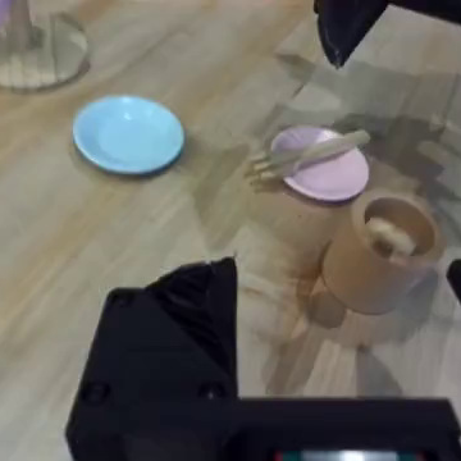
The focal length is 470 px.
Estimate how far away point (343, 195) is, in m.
0.35
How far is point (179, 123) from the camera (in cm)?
36.1
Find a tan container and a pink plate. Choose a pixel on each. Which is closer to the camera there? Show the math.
Tan container: at (372, 275), depth: about 27.4 cm
Pink plate: at (332, 181), depth: about 36.3 cm
Depths: 27.4 < 36.3
Closer to the camera: tan container
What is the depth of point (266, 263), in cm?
31.3
